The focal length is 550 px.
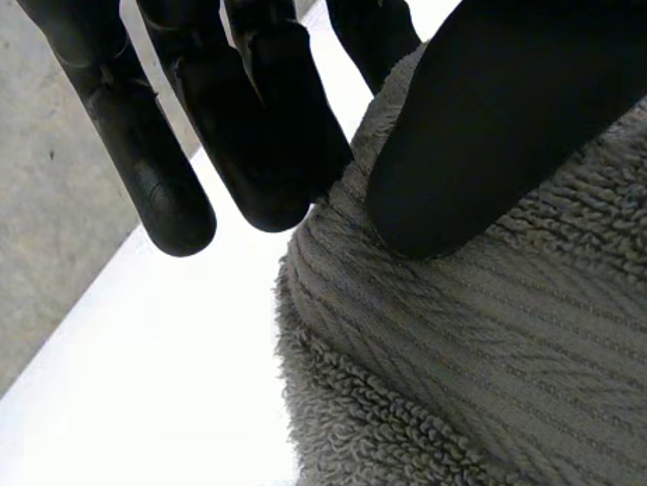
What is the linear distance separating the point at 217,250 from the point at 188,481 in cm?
15.9

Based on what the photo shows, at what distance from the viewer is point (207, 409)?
0.25 metres

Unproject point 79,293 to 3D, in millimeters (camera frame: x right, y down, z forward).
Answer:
(-237, 49, 538)

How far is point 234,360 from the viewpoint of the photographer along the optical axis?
0.850ft

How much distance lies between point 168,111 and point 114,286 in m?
0.19

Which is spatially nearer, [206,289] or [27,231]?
[206,289]

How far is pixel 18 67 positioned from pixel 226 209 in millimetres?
252

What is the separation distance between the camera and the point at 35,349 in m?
0.53

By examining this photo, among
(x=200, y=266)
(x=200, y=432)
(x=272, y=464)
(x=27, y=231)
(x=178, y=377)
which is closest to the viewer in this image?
(x=272, y=464)

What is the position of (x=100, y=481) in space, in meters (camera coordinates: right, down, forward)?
(-0.114, 0.122, 0.283)

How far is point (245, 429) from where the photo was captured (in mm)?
221

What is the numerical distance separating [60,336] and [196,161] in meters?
0.20

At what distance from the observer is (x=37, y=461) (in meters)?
0.36

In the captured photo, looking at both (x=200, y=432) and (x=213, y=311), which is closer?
(x=200, y=432)

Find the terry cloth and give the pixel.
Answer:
(562,387)

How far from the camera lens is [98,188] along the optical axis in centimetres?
53.2

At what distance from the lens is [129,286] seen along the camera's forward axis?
1.457 feet

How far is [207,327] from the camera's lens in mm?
299
